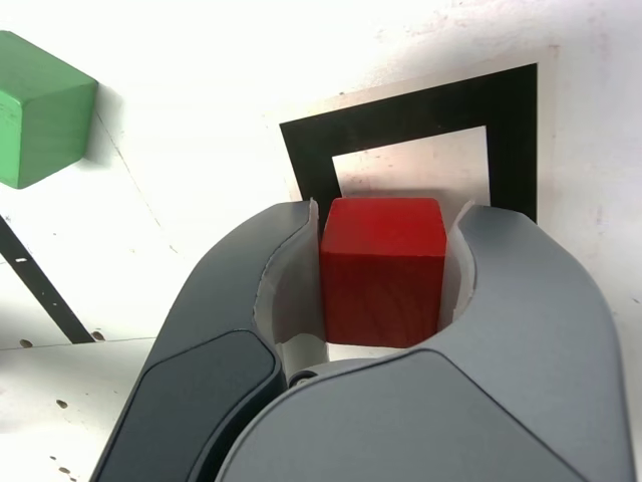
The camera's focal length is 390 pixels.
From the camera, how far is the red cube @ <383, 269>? approximately 118 mm
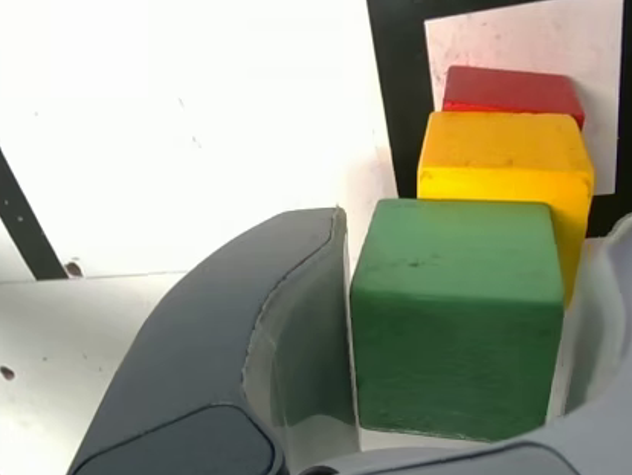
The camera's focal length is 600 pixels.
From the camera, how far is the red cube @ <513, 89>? approximately 185 mm
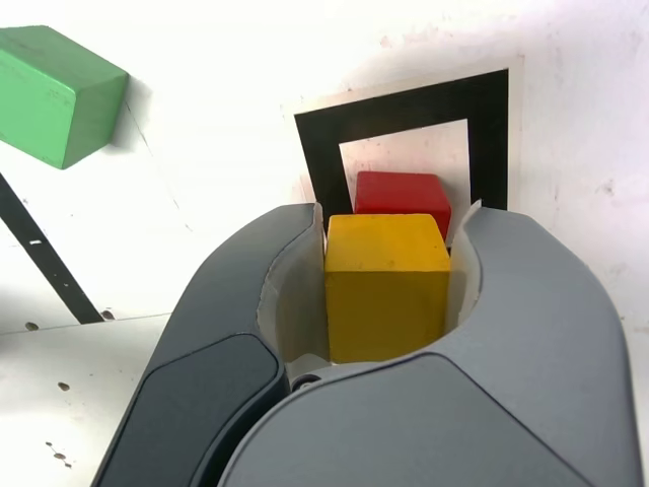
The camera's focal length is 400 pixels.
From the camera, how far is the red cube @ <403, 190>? approximately 183 mm
